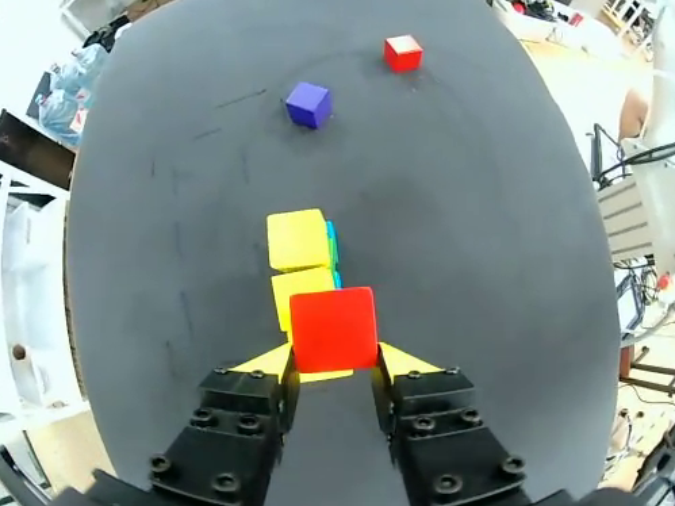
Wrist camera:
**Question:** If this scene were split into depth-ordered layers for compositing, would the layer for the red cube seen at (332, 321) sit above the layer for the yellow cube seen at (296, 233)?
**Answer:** yes

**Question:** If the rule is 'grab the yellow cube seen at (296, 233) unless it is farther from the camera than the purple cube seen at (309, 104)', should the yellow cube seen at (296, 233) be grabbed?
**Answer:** yes

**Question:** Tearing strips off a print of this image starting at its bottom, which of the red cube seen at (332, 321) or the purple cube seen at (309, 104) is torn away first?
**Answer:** the red cube

